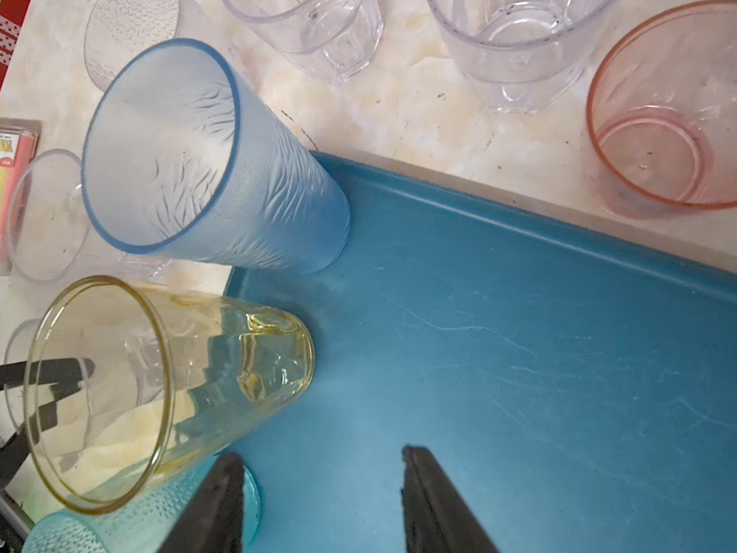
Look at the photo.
Straight-line range from the fingertips to the tray seen at (661,417): 202mm.
